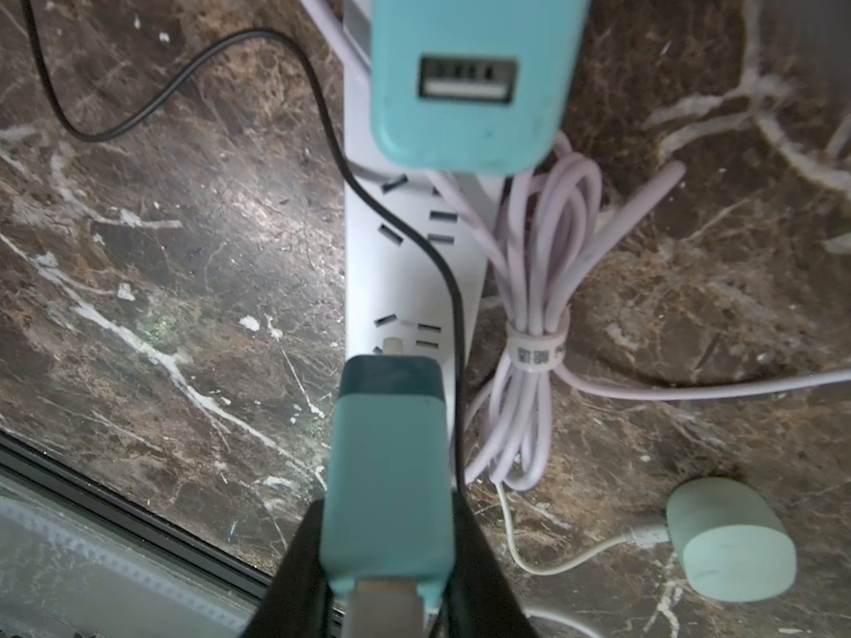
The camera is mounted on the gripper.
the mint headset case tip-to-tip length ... 6.0 cm
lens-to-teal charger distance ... 8.0 cm
